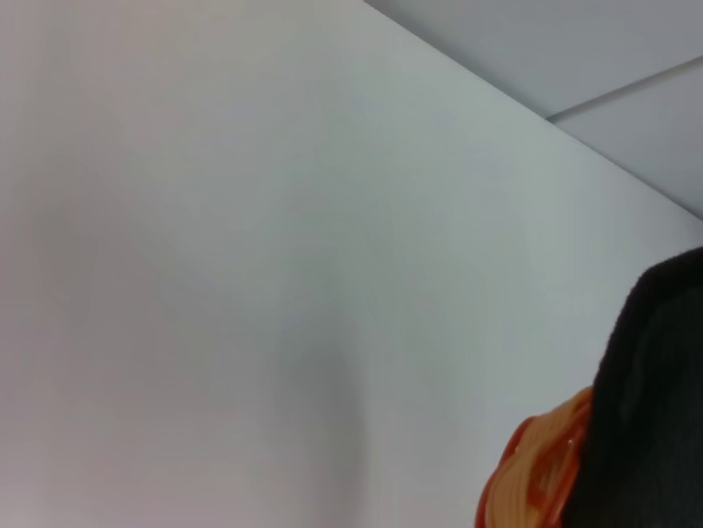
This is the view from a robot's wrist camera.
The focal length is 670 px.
Need the farther of pixel (441, 79) and pixel (592, 165) from the camera. Answer: Pixel (592, 165).
Need the farther of pixel (597, 306) and pixel (433, 211) from the camera. Answer: Pixel (597, 306).
Need the farther of pixel (466, 88) and pixel (324, 194) from the camera. Answer: Pixel (466, 88).
is pixel (207, 352) further away than 0.6 m from cam Answer: Nope.
Pixel (441, 79) from pixel (466, 88), distance in meters? Answer: ~0.024 m.
What distance separates pixel (592, 165) from pixel (433, 211) in meters? Answer: ~0.201 m.
How much distance lies between pixel (207, 352) and pixel (324, 194), point to point in meters? Answer: ~0.106 m.
